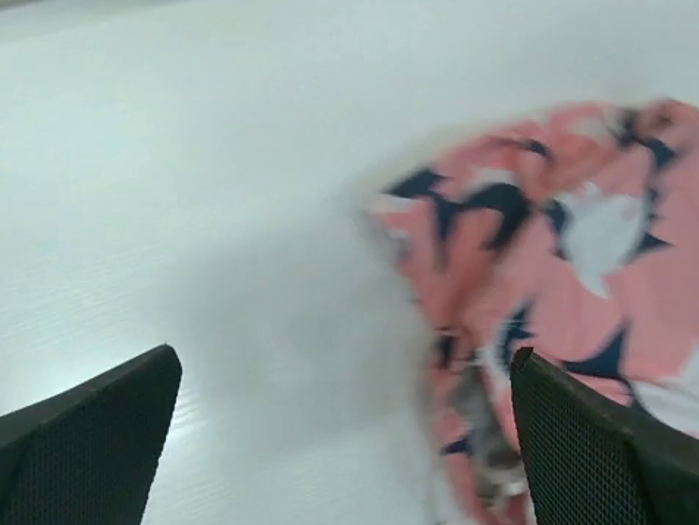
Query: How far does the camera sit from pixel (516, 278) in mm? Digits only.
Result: 350
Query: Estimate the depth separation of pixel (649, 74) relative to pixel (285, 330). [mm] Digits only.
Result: 84
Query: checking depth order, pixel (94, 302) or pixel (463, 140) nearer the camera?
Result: pixel (94, 302)
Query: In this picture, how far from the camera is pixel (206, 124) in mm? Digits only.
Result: 375
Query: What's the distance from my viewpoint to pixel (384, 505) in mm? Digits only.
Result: 366
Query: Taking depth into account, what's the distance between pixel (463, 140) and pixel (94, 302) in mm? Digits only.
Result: 266
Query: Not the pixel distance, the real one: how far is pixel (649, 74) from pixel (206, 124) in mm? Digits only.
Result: 342
